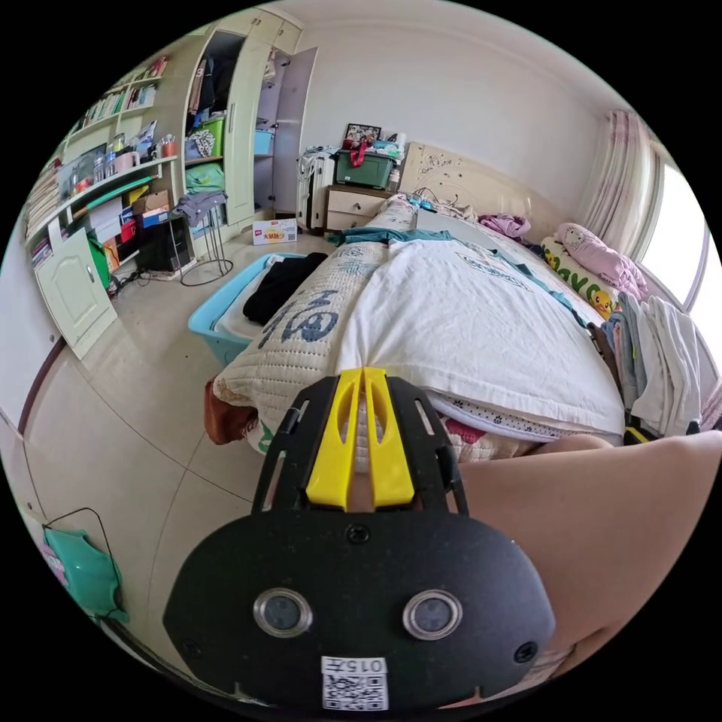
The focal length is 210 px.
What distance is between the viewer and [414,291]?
10.47 inches

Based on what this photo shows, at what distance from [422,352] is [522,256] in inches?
52.92

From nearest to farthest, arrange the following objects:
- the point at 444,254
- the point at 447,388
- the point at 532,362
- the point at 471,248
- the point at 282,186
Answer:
the point at 447,388 → the point at 532,362 → the point at 444,254 → the point at 471,248 → the point at 282,186

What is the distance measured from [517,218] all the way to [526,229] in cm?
16.2

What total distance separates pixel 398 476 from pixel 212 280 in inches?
58.98

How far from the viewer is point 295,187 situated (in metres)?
1.72

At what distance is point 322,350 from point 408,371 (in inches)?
3.16

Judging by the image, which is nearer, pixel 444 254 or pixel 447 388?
pixel 447 388

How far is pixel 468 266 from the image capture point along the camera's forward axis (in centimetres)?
40.5

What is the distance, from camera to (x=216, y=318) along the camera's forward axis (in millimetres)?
572

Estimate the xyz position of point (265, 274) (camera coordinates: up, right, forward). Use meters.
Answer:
(0.334, -0.353, 0.677)

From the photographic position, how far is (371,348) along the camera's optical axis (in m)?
0.20

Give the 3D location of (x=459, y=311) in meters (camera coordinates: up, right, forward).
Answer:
(0.071, 0.124, 0.251)

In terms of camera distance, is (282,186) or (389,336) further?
(282,186)

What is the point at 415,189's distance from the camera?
1542mm

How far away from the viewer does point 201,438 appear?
20.50 inches

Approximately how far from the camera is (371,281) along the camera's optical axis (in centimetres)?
27.2

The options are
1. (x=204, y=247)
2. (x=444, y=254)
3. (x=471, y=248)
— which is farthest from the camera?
(x=204, y=247)

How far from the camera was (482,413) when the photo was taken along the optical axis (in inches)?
7.21

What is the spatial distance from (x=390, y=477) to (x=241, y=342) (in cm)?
48.3

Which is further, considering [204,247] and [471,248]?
[204,247]

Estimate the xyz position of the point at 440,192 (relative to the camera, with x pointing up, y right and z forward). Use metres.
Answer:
(1.633, 0.724, 1.506)

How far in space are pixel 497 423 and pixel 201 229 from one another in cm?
212.2
